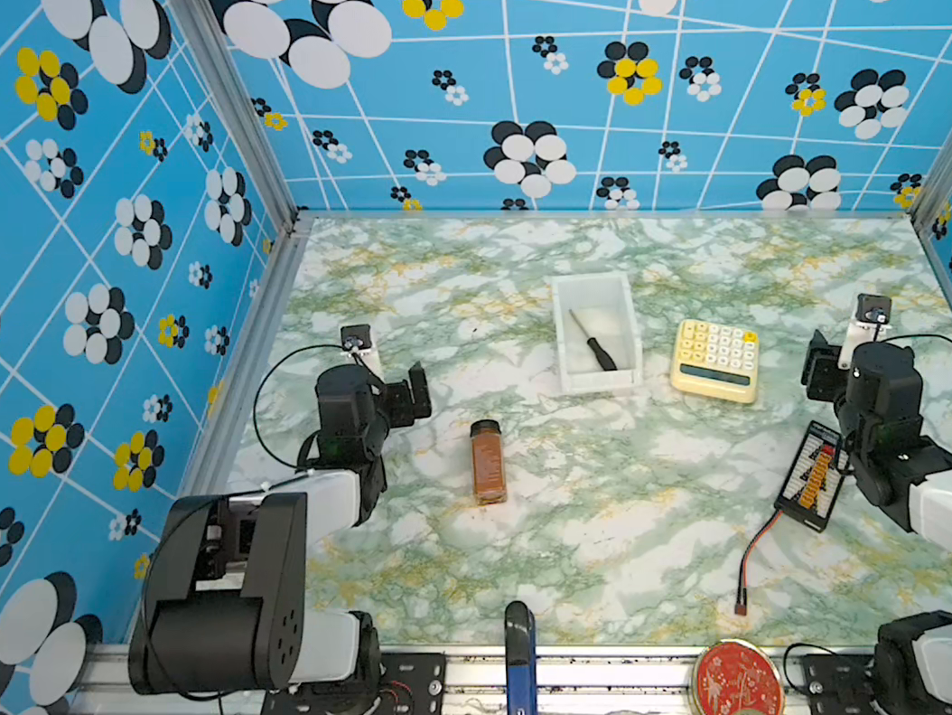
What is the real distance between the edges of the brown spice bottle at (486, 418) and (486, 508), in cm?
11.8
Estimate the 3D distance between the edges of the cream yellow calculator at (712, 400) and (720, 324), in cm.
12.1
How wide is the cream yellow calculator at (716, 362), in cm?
12.7
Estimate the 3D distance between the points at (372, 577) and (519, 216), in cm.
65.9
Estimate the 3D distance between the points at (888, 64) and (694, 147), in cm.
32.2
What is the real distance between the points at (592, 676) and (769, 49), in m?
0.896
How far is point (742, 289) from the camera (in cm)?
111.8
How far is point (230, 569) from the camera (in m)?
0.494
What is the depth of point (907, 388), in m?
0.636
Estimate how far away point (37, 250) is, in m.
0.699
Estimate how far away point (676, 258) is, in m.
1.163
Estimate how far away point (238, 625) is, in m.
0.436
